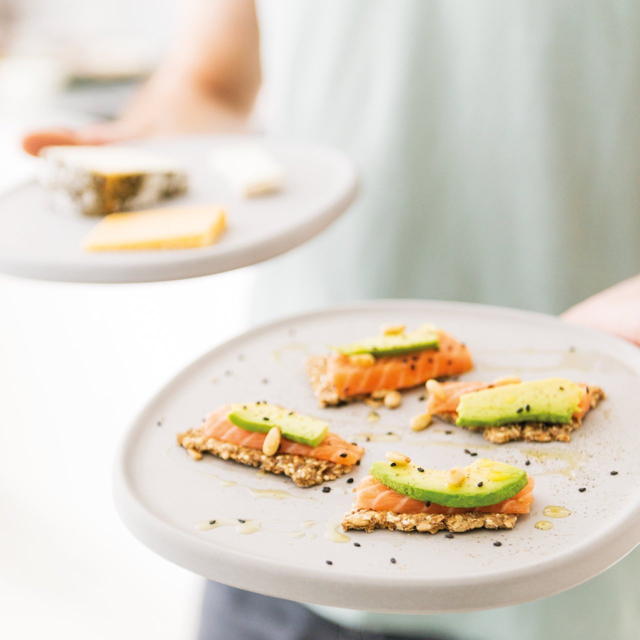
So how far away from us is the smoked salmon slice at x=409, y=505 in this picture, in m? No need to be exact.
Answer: 0.50 meters.
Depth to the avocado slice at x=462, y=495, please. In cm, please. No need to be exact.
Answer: 50 centimeters.
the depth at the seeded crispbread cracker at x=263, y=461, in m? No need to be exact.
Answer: 0.53 meters.
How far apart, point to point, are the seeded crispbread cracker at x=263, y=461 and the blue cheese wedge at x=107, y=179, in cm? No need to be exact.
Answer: 25 centimeters.
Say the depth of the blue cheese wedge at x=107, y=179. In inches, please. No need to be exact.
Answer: 28 inches.
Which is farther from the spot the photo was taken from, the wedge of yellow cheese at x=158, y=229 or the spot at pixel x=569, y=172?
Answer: The spot at pixel x=569, y=172.
